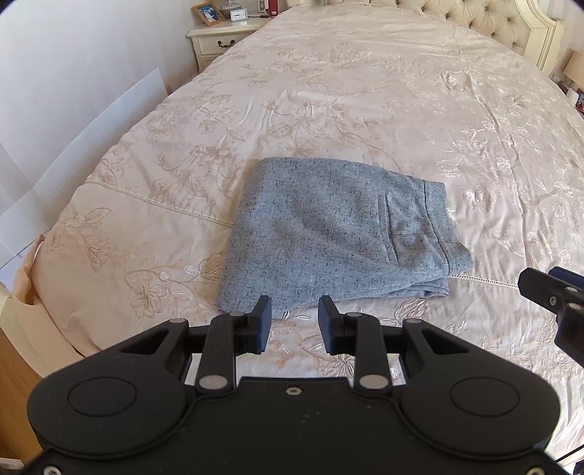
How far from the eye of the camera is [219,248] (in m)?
0.361

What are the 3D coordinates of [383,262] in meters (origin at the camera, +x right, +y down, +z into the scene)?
(0.104, 0.024, 0.313)

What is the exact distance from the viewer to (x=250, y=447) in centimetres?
4.1

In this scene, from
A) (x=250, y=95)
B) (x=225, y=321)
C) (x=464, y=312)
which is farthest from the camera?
(x=250, y=95)

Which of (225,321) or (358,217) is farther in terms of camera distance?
(358,217)

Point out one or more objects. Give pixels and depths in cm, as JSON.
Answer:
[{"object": "bedspread", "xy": [365, 110], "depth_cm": 53.5}]

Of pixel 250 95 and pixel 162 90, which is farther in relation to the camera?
pixel 162 90

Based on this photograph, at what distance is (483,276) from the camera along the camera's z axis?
0.337 metres

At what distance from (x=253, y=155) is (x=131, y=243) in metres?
0.250

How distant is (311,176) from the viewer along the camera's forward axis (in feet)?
1.267

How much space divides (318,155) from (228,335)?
41.0 centimetres

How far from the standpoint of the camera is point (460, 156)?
18.35 inches

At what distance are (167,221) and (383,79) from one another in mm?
661

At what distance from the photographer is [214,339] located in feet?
0.269

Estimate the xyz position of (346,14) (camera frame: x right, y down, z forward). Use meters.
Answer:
(0.255, -1.146, 0.995)

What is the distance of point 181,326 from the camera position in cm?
9.1

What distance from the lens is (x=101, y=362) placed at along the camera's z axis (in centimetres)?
5.8

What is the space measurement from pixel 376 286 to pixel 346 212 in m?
0.106
